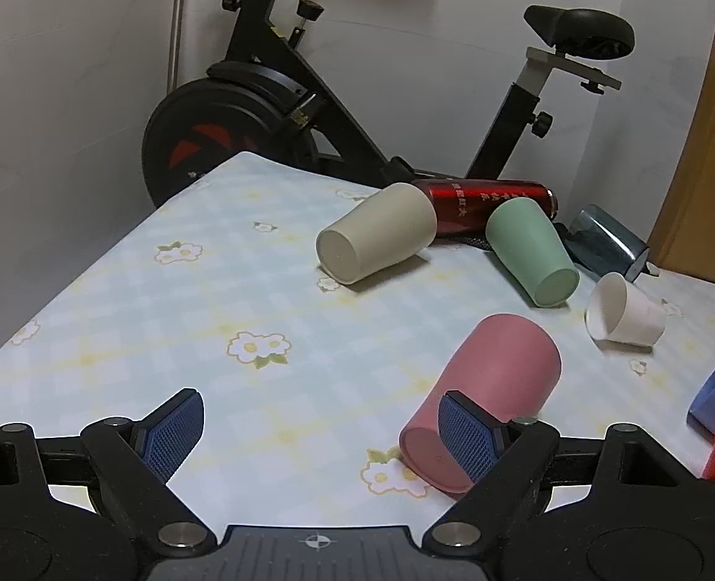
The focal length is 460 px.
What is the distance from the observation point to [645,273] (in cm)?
51.7

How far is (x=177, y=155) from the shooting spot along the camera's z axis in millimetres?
977

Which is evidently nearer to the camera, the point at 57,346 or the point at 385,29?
the point at 57,346

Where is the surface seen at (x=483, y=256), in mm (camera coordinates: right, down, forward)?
(132, -35, 473)

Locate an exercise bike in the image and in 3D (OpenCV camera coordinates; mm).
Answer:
(303, 110), at (-103, -355, 862)

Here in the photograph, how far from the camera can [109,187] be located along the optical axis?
0.982 metres

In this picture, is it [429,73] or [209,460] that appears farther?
[429,73]

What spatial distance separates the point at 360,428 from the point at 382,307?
0.125 meters

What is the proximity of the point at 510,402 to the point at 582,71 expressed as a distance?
74.1cm

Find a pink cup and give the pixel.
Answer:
(484, 402)

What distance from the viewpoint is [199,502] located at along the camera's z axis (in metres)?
0.214

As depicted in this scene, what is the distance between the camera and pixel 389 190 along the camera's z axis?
0.410 meters

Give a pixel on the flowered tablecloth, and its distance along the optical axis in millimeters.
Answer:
[204,315], 334 millimeters

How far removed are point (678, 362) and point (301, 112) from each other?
0.772 meters

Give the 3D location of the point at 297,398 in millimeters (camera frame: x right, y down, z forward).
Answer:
(-37, 68, 285)

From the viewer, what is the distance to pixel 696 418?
0.313 meters

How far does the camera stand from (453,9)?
0.929 metres

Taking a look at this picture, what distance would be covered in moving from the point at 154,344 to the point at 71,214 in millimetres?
787

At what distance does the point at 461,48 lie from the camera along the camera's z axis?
976mm

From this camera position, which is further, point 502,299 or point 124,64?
point 124,64
